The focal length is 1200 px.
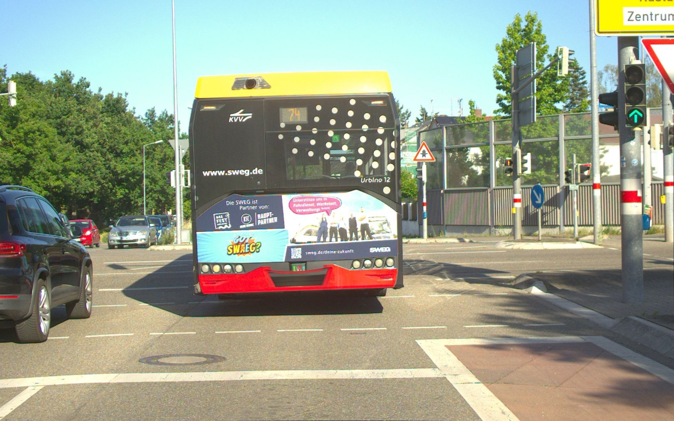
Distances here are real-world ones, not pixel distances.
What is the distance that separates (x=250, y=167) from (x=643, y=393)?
6094mm

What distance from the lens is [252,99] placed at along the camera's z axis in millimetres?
14035

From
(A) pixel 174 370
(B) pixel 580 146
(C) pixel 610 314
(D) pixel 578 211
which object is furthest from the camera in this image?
(B) pixel 580 146

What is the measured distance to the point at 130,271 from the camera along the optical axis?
2372 cm

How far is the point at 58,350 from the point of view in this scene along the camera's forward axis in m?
12.1

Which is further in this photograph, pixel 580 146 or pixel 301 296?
pixel 580 146

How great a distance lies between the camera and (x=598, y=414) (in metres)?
8.33

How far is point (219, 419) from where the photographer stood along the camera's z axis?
8155mm

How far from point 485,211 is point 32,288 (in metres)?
46.2

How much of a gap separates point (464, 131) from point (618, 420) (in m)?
51.0

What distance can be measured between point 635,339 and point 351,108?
4138mm

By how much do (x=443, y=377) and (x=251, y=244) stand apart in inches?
177

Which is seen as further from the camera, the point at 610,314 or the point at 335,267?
the point at 610,314

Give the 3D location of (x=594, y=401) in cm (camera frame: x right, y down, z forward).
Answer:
(192, 144, 888)

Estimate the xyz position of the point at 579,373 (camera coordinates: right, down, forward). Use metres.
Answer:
(2.10, 1.43, 10.34)

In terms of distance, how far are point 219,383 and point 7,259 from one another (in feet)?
10.5

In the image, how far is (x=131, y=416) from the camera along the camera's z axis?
8.24 m

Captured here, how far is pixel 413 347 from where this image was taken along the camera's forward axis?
11879 mm

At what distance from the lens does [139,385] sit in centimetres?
964

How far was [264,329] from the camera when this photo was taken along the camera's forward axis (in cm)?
1373

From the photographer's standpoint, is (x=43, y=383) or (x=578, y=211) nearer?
(x=43, y=383)

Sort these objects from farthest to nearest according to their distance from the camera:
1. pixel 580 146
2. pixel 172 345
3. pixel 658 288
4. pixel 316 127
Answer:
1. pixel 580 146
2. pixel 658 288
3. pixel 316 127
4. pixel 172 345

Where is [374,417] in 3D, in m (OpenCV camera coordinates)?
(0.27, 1.45, 8.29)
